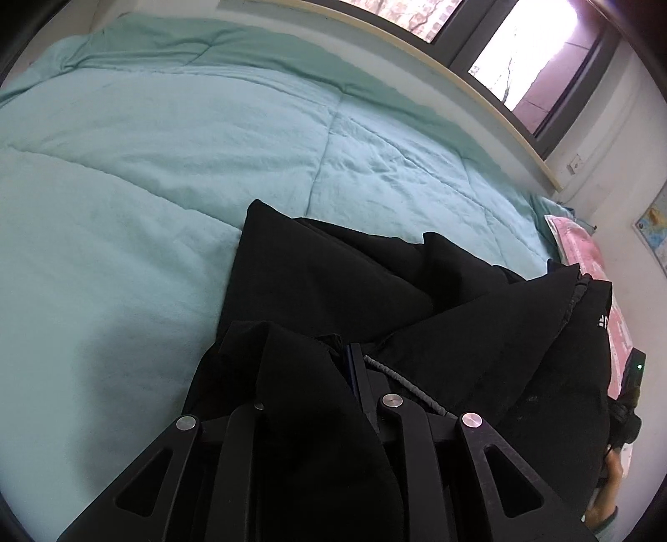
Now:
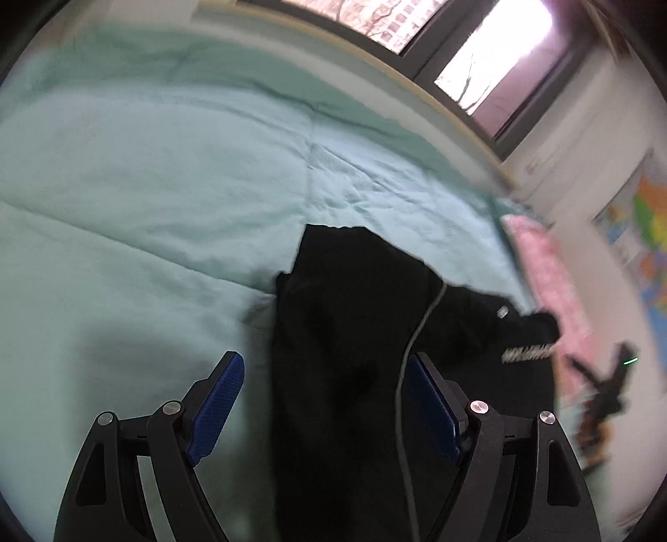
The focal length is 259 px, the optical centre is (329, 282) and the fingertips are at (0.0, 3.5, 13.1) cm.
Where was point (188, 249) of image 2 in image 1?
[163, 177]
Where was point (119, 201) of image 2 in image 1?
[111, 139]
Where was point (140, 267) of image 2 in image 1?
[106, 189]
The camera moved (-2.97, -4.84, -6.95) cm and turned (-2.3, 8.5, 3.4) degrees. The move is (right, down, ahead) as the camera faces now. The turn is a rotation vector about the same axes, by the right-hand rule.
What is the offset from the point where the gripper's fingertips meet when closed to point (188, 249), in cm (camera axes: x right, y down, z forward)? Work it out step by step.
Same point in image 1: (163, 177)
Lens distortion: too large to triangulate
Estimated depth ≈ 20.4 cm
Right of the camera ≈ -12.6 cm
Down from the camera ≈ -3.0 cm
From the fingertips = (right, down, depth) - fingertips = (-12.6, -3.0, 20.4) - (0.0, 3.5, 13.1) = (-12.6, -6.5, 7.3) cm
If I closed now, would that point be between the fingertips? no
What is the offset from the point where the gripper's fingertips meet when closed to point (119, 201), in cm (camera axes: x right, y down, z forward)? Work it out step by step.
Same point in image 1: (111, 139)
Lens distortion: too large to triangulate
Estimated depth ≈ 18.4 cm
Right of the camera ≈ -20.9 cm
Down from the camera ≈ -8.1 cm
From the fingertips = (right, down, depth) - fingertips = (-20.9, -8.1, 18.4) - (0.0, 3.5, 13.1) = (-20.9, -11.6, 5.3) cm
If I closed now, would that point be between the fingertips? no
